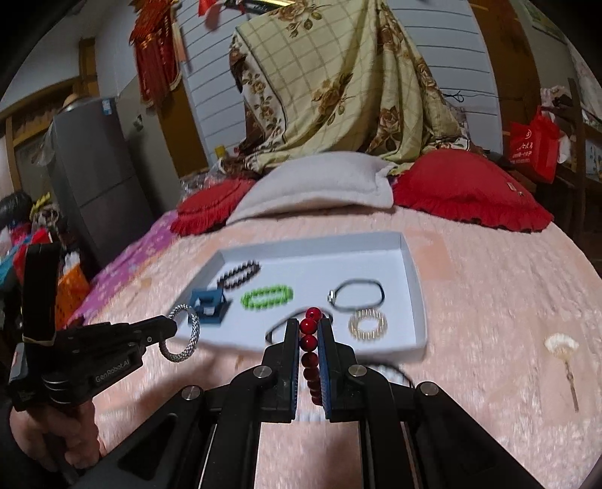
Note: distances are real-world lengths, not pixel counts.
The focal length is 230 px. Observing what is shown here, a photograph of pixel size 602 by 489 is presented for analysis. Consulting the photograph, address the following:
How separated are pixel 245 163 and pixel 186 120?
0.712 m

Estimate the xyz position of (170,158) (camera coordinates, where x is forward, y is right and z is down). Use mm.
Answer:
(1307, -923, -750)

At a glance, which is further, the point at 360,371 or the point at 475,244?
the point at 475,244

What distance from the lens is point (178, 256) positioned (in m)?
0.503

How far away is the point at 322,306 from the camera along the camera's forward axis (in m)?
0.261

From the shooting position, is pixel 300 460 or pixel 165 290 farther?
pixel 165 290

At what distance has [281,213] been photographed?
1.737 feet

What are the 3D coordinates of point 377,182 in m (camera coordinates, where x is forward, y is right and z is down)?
(0.425, 0.149, -0.164)

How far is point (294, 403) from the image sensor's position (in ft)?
0.215

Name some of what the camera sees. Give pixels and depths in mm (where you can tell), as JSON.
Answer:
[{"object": "black hair tie", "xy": [283, 321]}, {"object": "tray", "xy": [416, 301], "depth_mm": 214}, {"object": "red bead bracelet", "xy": [309, 344]}, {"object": "beige pillow", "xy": [316, 184], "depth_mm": 451}, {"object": "small shell pin", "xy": [563, 348]}]

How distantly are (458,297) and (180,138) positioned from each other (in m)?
1.642

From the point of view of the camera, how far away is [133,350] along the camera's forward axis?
120 mm

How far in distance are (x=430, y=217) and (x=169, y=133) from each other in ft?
5.316

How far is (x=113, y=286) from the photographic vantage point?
1.591 ft

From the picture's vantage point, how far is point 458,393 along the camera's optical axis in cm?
13.5

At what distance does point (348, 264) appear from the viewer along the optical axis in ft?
1.035

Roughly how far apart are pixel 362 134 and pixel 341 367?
901 mm

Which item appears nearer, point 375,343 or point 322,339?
point 322,339
